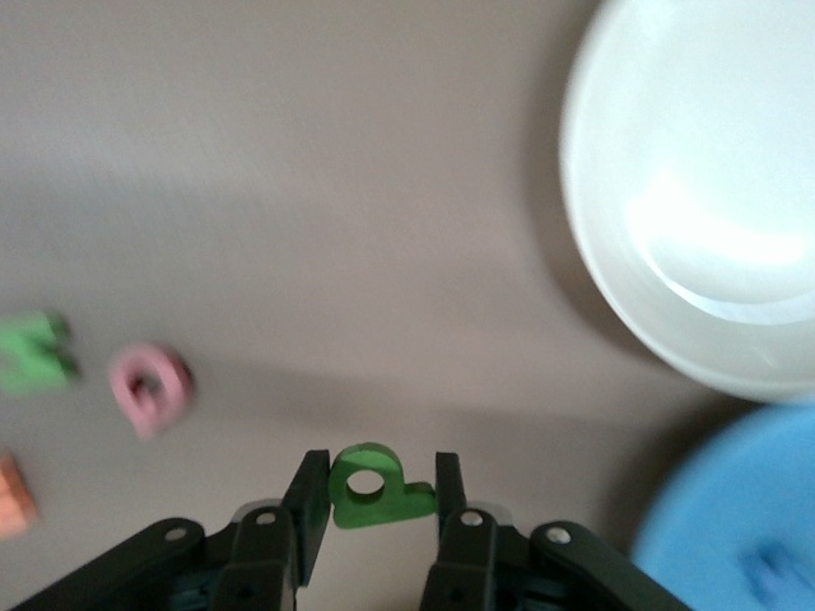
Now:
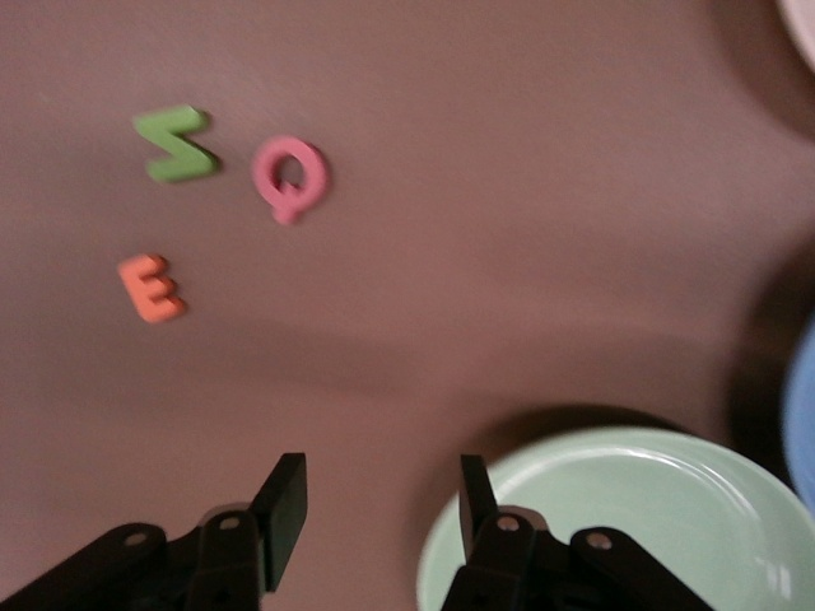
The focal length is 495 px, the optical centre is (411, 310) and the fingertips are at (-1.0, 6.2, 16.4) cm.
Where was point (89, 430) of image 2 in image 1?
out of view
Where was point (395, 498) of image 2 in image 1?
out of view
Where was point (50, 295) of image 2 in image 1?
out of view
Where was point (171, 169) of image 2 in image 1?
[25, 376]
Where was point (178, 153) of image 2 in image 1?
[32, 357]
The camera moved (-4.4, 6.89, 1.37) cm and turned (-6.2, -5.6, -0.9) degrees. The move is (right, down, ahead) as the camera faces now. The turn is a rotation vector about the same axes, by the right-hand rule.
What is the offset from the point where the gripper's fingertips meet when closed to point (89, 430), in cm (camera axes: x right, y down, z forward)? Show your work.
Match in image 1: out of view, so can't triangulate
Estimated depth ≈ 28.7 cm
Right of the camera ≈ -18.9 cm
Down from the camera ≈ 7.0 cm
Offset = (right, down, depth) - fingertips = (-18.9, 7.0, 28.7) - (-1.0, 6.2, 16.4) = (-17.9, 0.8, 12.3) cm
Between the fingers? no
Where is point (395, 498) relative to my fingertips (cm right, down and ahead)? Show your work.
Match in image 1: out of view, so can't triangulate
Estimated depth ≈ 27.6 cm
Right of the camera = (x - centre x) * depth / focal length = (395 - 411) * 27.6 / 495 = -0.9 cm
Down from the camera = (y - centre y) * depth / focal length = (498 - 310) * 27.6 / 495 = 10.5 cm
Offset = (right, down, depth) - fingertips = (-0.9, 10.5, 27.6) - (-1.0, 6.2, 16.4) = (0.1, 4.3, 11.2) cm
Between the fingers? no
